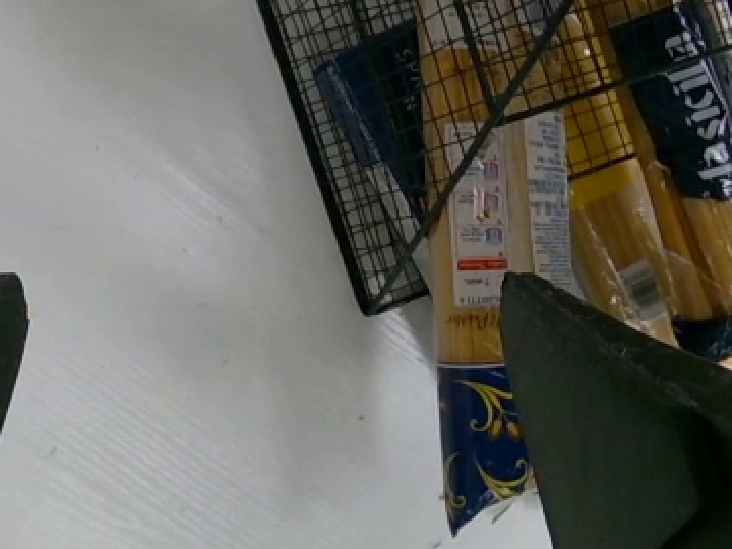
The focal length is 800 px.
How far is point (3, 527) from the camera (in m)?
0.362
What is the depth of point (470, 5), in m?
0.349
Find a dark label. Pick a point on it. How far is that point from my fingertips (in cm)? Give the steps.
Where the fingertips would meet: pixel (256, 289), depth ≈ 14.9 cm
Dark label: pixel (692, 108), depth ≈ 38.9 cm
Forward = object depth - fingertip depth = 38.9 - 14.9 = 24.0 cm
Right of the fingertips ≈ 20.5 cm
Down from the fingertips ≈ -6.2 cm
Total distance = √(forward² + right² + down²) = √(24.0² + 20.5² + (-6.2)²) = 32.2 cm
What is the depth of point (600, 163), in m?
0.425
